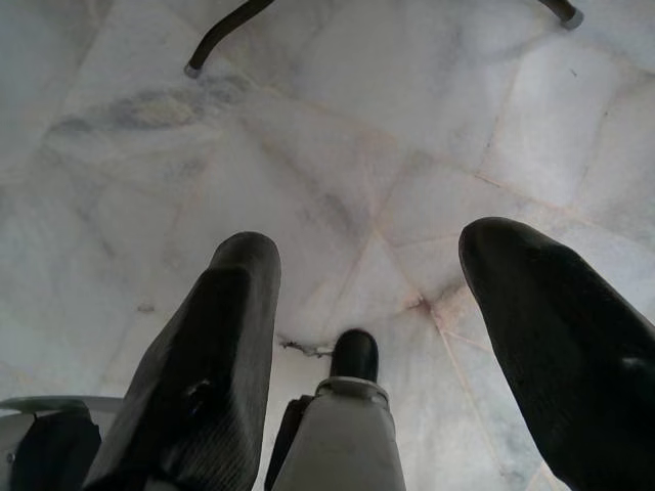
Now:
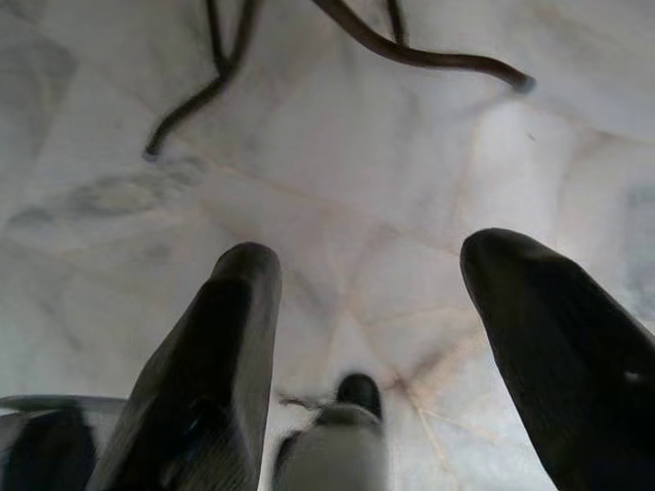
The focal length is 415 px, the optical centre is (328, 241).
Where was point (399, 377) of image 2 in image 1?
[424, 298]
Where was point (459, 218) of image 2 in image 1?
[494, 149]
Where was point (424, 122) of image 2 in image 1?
[468, 52]
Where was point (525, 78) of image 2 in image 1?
[574, 11]
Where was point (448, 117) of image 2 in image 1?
[493, 49]
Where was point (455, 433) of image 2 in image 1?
[472, 352]
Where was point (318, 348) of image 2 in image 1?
[346, 263]
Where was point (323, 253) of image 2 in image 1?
[358, 173]
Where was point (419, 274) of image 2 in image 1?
[450, 200]
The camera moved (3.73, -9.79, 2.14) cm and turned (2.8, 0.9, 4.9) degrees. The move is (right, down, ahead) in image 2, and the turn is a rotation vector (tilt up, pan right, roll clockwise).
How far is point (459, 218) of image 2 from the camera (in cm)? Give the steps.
Same point in image 1: (494, 149)
Lens distortion: small
Corrected for the turn = (494, 149) rotated by (-2.8, -0.9, -4.9) degrees = (477, 157)
Shift in y = 157 - 218 = -61 px
Pixels from centre = 157 - 241 = -84 px
Depth = (focal length × move down - pixels from centre × move ahead) / shift = (415 × (-9.79) - (-84) × 2.14) / (-61) = (-4062.85 - (-179.76)) / (-61) = -3883.09 / (-61) = 63.7 cm
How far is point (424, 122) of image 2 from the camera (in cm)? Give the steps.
Same point in image 1: (468, 52)
Lens distortion: small
Corrected for the turn = (468, 52) rotated by (-2.8, -0.9, -4.9) degrees = (443, 66)
Shift in y = 66 - 122 = -56 px
Pixels from centre = 66 - 241 = -175 px
Depth = (focal length × move down - pixels from centre × move ahead) / shift = (415 × (-9.79) - (-175) × 2.14) / (-56) = (-4062.85 - (-374.5)) / (-56) = -3688.35 / (-56) = 65.9 cm
